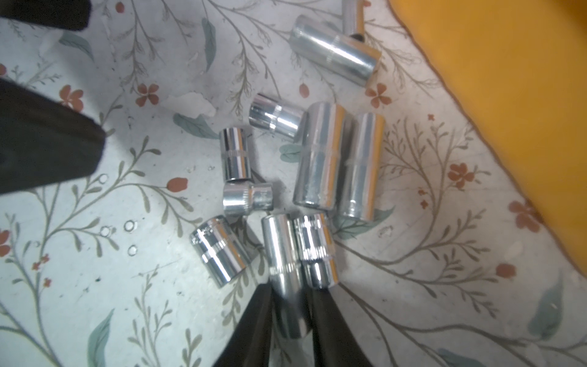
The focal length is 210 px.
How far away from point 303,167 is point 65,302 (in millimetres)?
133

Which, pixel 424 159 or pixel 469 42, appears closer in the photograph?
pixel 469 42

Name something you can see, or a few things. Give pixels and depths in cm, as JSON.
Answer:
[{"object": "long chrome screw", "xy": [281, 253], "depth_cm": 9.3}]

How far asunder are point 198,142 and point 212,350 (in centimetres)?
9.8

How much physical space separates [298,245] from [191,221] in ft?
0.190

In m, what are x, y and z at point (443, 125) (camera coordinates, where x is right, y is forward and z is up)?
(0.085, 0.115, 0.028)

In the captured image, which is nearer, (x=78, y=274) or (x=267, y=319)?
(x=267, y=319)

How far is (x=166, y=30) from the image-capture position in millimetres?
130

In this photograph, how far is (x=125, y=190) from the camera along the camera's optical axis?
11.1cm

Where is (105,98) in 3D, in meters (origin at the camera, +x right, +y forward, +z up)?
(-0.110, 0.121, 0.045)

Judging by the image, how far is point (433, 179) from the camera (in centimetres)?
11.0

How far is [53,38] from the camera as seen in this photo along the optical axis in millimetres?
129

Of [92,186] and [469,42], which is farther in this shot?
[92,186]

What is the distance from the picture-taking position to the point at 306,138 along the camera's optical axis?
0.326ft

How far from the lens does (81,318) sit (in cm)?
10.1

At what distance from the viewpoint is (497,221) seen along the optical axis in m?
0.105

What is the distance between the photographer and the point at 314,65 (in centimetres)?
12.4

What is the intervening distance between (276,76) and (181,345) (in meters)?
0.140
